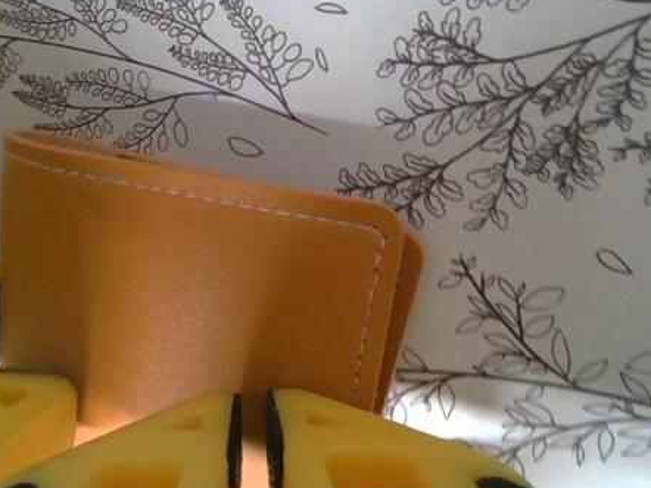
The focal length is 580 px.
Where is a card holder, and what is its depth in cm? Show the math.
Position in the image: (162, 282)
Edge pixels: (1, 265), (397, 350)
Apparent size = sqrt((397 - 1)**2 + (350 - 265)**2) = 405 px
Physical size ~ 7.3 cm
Depth = focal length * physical size / apparent size = 580 * 7.3 / 405 = 10.5 cm
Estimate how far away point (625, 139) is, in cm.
8.2
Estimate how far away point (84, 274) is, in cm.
9.9
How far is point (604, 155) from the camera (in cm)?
8.4
